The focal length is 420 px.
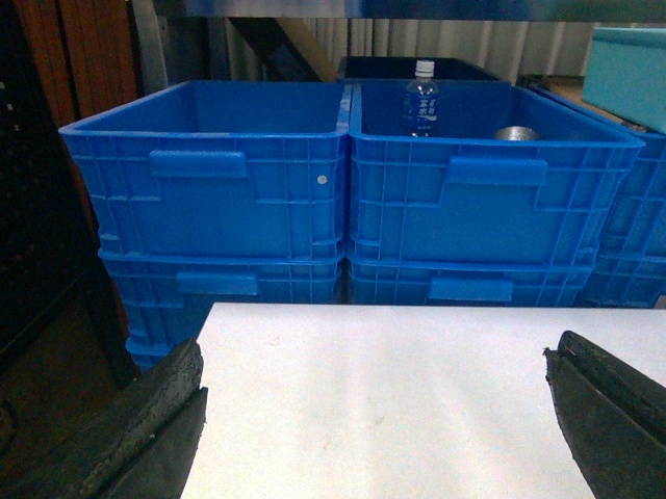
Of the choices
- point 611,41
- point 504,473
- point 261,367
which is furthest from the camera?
point 611,41

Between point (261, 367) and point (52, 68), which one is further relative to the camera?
point (52, 68)

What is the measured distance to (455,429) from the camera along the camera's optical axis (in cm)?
37.6

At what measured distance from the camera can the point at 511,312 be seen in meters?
0.53

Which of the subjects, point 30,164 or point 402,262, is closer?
point 402,262

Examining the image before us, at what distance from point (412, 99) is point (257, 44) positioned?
2.183 ft

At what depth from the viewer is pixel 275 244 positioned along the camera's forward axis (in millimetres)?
508

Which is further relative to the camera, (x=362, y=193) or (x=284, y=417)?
(x=362, y=193)

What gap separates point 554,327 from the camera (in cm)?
50.0

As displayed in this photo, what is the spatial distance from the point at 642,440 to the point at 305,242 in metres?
0.45

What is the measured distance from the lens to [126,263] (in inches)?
20.58

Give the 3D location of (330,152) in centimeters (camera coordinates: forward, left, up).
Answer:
(44.9, 1.3, 11.4)

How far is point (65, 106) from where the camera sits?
79.7cm

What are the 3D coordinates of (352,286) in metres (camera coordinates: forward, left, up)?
(0.559, -0.012, -0.036)

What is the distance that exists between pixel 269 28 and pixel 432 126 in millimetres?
673

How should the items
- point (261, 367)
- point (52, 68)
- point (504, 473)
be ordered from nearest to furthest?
point (504, 473) → point (261, 367) → point (52, 68)

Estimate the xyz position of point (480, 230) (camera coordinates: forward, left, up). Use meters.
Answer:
(0.498, -0.162, 0.034)

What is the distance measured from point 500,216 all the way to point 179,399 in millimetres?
462

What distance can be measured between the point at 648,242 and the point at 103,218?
26.75 inches

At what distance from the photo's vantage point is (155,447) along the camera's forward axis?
7.8cm

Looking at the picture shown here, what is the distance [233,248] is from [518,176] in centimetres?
33.4

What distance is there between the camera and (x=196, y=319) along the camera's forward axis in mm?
571

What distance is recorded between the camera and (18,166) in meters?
0.75
